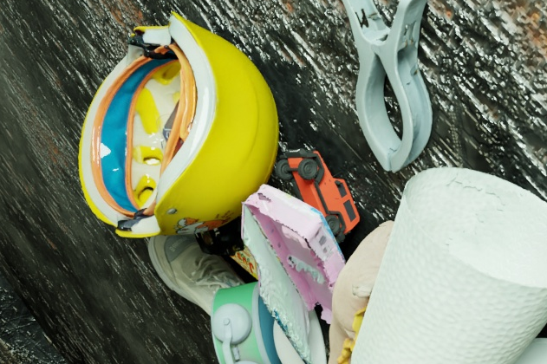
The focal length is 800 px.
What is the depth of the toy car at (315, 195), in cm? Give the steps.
Endpoints: (285, 150), (356, 225)
Physical size ≈ 10.0 cm
Size in the image = √((356 − 285)² + (225 − 150)²) = 103 px
Depth = focal length × physical size / size in the image = 800 × 10.0 / 103 = 77.7 cm
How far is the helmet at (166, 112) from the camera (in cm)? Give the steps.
Endpoints: (174, 13), (174, 234)
Physical size ≈ 22.2 cm
Size in the image = 234 − 13 = 221 px
Depth = focal length × physical size / size in the image = 800 × 22.2 / 221 = 80.4 cm
